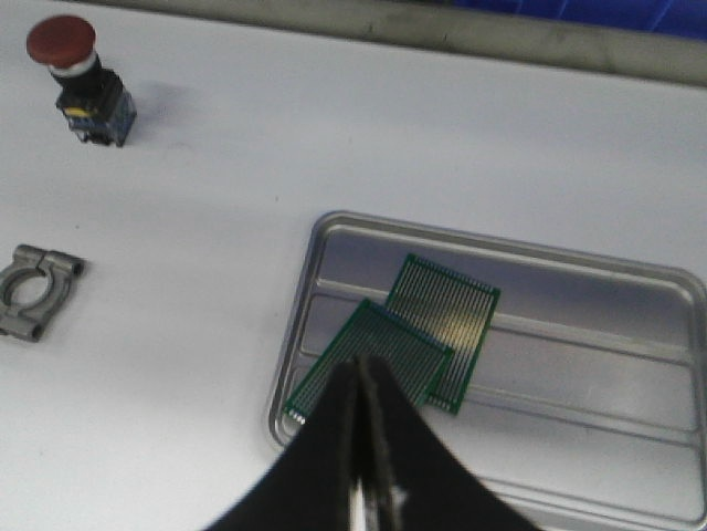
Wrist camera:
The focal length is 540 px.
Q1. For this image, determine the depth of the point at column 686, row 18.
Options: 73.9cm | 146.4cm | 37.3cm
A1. 37.3cm

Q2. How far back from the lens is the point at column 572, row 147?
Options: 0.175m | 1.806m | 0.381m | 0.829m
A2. 0.381m

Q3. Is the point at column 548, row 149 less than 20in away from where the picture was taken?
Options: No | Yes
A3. Yes

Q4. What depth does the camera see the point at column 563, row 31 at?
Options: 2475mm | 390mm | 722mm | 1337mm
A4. 390mm

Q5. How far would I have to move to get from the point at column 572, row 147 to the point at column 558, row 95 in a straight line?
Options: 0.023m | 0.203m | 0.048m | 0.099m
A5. 0.048m

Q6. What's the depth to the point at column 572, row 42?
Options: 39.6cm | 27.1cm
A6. 39.6cm

